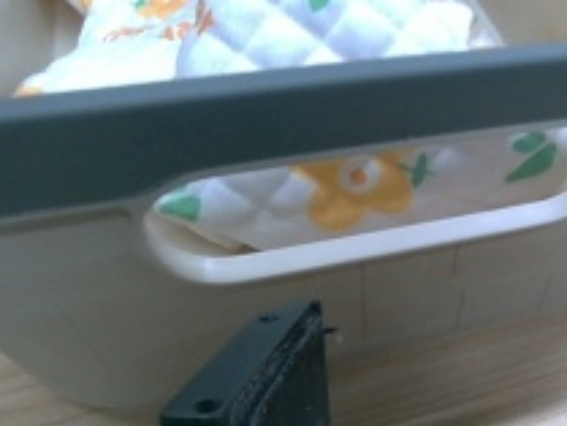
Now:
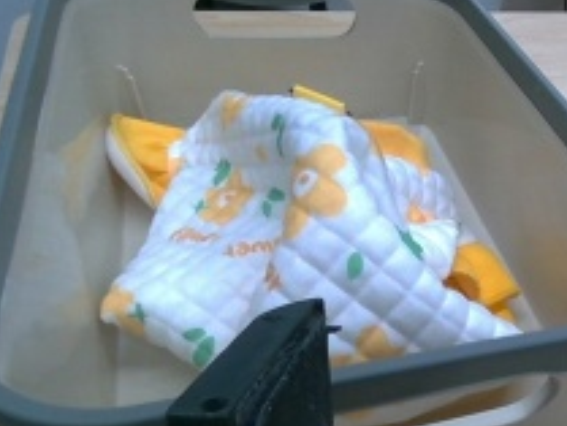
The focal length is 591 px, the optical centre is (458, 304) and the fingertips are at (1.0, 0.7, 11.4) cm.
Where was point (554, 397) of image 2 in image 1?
out of view
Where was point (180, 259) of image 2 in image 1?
[107, 51]
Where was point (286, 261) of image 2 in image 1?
out of view
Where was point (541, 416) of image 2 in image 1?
out of view
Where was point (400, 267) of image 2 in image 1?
out of view
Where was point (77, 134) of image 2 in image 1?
out of view
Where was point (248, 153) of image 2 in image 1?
out of view
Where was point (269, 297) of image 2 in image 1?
[198, 44]
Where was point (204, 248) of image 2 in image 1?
[139, 38]
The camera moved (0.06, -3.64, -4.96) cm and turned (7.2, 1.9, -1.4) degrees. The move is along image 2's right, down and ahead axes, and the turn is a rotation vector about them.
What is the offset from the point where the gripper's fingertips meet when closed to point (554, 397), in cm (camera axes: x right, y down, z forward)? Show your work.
Match in image 1: out of view, so can't triangulate
Estimated depth ≈ 17.2 cm
Right of the camera = (x - centre x) × depth / focal length = (554 - 458) × 17.2 / 591 = 2.8 cm
Down from the camera = (y - centre y) × depth / focal length = (397 - 304) × 17.2 / 591 = 2.7 cm
From the fingertips = (right, down, depth) - fingertips = (2.8, 2.7, 17.2) - (1.0, 0.7, 11.4) = (1.8, 2.0, 5.8) cm
Between the fingers? no
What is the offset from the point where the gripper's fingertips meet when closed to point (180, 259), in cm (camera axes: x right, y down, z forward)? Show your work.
Match in image 1: (107, 51)
Lens distortion: small
With the camera's turn undone = (107, 51) rotated by (-7.2, -1.9, 1.4) degrees = (102, 122)
Parallax in y = 122 - 259 = -137 px
Pixels from centre = 122 - 304 = -182 px
Depth = (focal length × move down - pixels from centre × move ahead) / parallax = (591 × (-3.64) - (-182) × (-4.96)) / (-137) = (-2151.24 - 902.72) / (-137) = -3053.96 / (-137) = 22.3 cm
Right of the camera = (x - centre x) × depth / focal length = (180 - 458) × 22.3 / 591 = -10.5 cm
Down from the camera = (y - centre y) × depth / focal length = (259 - 304) × 22.3 / 591 = -1.7 cm
From the fingertips = (right, down, depth) - fingertips = (-10.5, -1.7, 22.3) - (1.0, 0.7, 11.4) = (-11.5, -2.4, 10.9) cm
Between the fingers? no
